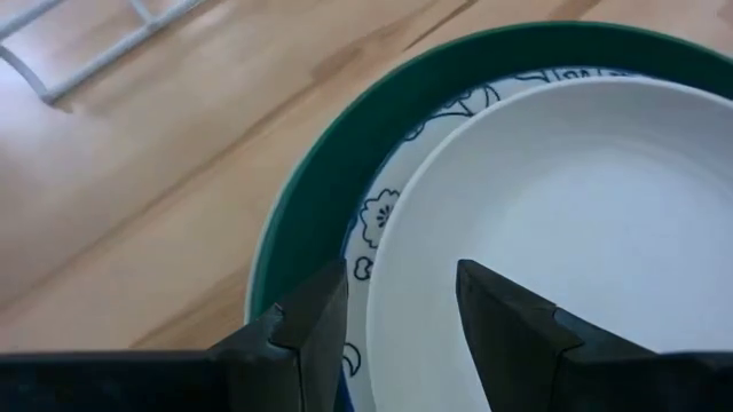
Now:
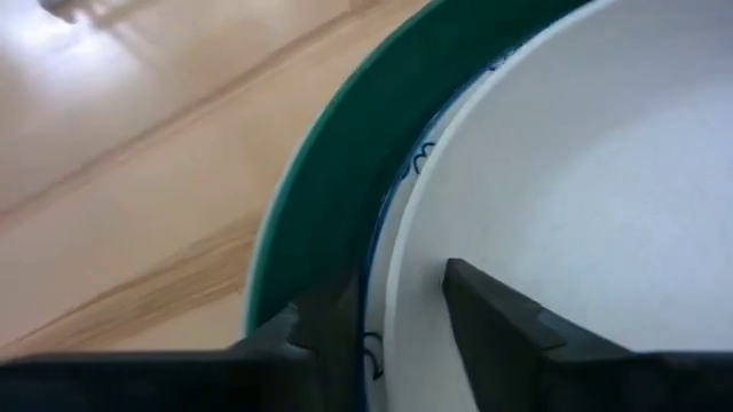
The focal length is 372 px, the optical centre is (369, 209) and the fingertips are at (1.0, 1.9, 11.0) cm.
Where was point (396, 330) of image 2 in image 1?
[376, 333]
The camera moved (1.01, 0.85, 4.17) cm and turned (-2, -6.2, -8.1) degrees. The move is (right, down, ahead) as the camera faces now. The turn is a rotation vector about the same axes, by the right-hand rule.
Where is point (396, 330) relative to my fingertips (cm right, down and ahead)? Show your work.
Match in image 1: (376, 333)
Lens distortion: small
With the camera's turn undone = (376, 333) rotated by (2, 6.2, 8.1) degrees = (399, 322)
Disparity in y = 322 - 330 = -8 px, too small to triangulate
Depth by eye ≈ 9.3 cm
Right of the camera = (x - centre x) × depth / focal length = (396 - 369) × 9.3 / 372 = 0.7 cm
Down from the camera = (y - centre y) × depth / focal length = (330 - 209) × 9.3 / 372 = 3.0 cm
Offset = (right, down, depth) - fingertips = (0.7, 3.0, 9.3) - (1.0, 1.9, 11.0) = (-0.3, 1.1, -1.7) cm
Between the fingers? yes
